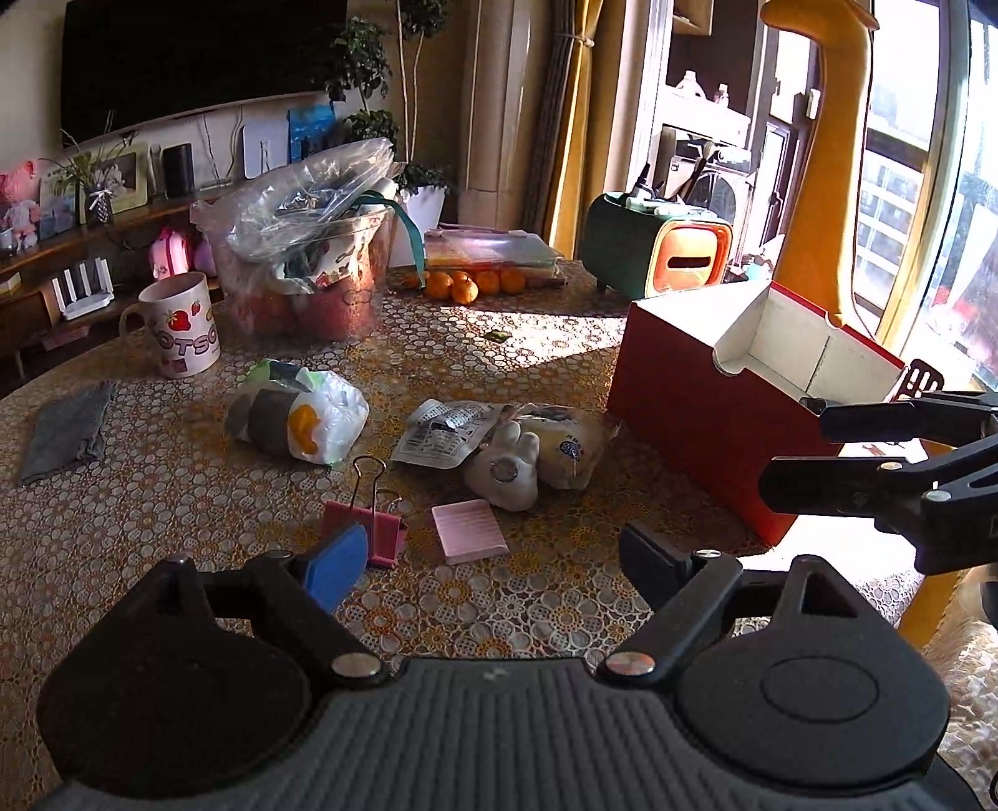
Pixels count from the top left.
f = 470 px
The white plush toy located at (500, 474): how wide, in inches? 1.8 in
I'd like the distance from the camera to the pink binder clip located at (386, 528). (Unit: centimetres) 27.5 cm
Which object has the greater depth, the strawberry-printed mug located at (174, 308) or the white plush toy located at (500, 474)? the strawberry-printed mug
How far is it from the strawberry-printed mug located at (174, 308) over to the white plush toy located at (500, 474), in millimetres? 359 mm
